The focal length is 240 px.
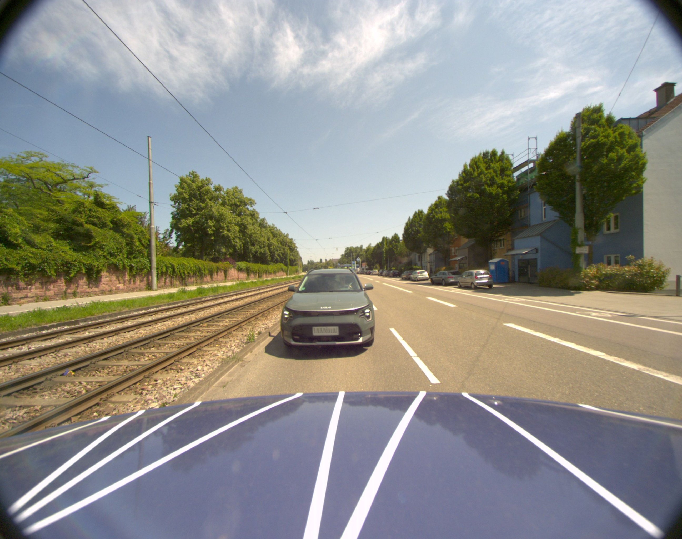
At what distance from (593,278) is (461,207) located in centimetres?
1307

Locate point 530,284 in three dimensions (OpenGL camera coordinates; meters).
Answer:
(15.33, -1.03, -19.50)

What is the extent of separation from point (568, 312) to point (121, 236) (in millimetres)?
24712

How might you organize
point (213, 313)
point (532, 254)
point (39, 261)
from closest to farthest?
point (213, 313)
point (39, 261)
point (532, 254)

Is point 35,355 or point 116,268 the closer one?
point 35,355

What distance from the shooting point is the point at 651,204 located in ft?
46.9

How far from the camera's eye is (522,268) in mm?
20578

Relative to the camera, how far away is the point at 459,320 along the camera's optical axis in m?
7.36

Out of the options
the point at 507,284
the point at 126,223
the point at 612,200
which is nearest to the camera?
the point at 612,200

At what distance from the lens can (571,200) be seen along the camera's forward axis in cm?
1499

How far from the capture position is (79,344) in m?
5.54

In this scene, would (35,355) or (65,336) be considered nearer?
(35,355)

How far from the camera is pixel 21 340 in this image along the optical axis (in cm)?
626

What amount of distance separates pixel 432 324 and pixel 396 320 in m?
1.11

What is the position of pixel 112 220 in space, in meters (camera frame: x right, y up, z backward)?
(-15.09, 3.36, -15.72)

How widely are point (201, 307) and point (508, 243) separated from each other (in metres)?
29.5

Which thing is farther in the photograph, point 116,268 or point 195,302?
point 116,268

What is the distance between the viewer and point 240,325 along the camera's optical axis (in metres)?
8.02

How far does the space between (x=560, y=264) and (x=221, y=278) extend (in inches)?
1349

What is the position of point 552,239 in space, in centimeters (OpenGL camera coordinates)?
(1638, 253, -1866)

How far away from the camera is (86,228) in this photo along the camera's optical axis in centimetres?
1357

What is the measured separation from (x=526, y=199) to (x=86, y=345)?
31274mm

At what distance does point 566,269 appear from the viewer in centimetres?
1871
